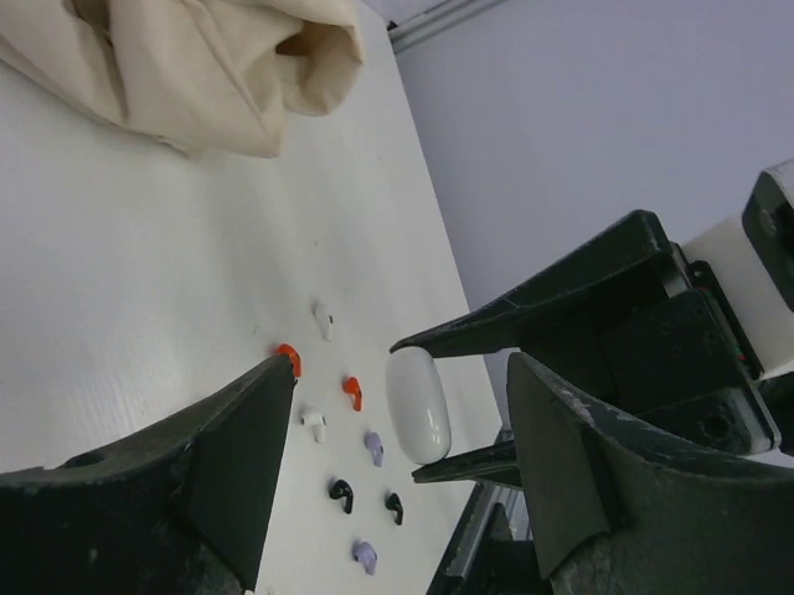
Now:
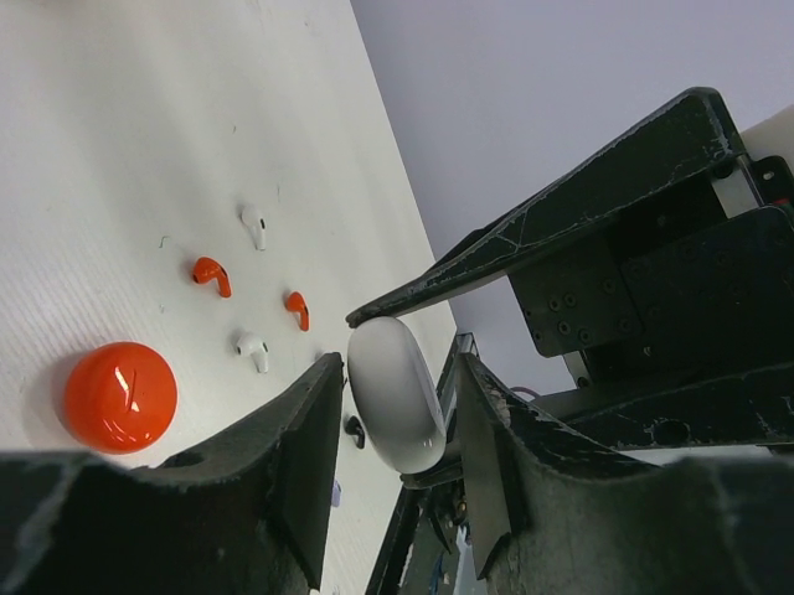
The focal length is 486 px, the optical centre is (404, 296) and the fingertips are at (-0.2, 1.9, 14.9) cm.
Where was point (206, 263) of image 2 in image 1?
[285, 348]
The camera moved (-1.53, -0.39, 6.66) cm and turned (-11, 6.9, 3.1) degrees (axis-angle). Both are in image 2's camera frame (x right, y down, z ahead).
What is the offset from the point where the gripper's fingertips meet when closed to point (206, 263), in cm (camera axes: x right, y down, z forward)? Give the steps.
Match in image 1: (285, 348)
Lens distortion: small
Without the rotation = (285, 348) rotated by (11, -6.9, -3.1) degrees = (222, 263)
Parallax in x = 222 - 206 = 16 px
Pixels from centre = 222 - 404 = -182 px
Depth = (focal length · move right - pixels from centre · move ahead) / parallax = (486 · (-1.53) - (-182) · 6.66) / 16 = (-743.58 - (-1212.12)) / 16 = 468.54 / 16 = 29.3 cm
Right of the camera = (x - centre x) · depth / focal length = (206 - 404) · 29.3 / 486 = -11.9 cm
Down from the camera = (y - centre y) · depth / focal length = (263 - 296) · 29.3 / 486 = -2.0 cm
From the fingertips = (right, down, depth) - fingertips = (-11.9, -2.0, 29.3) - (-0.2, 1.9, 14.9) = (-11.7, -3.9, 14.4) cm
Would closing now pinch that exact spot? no
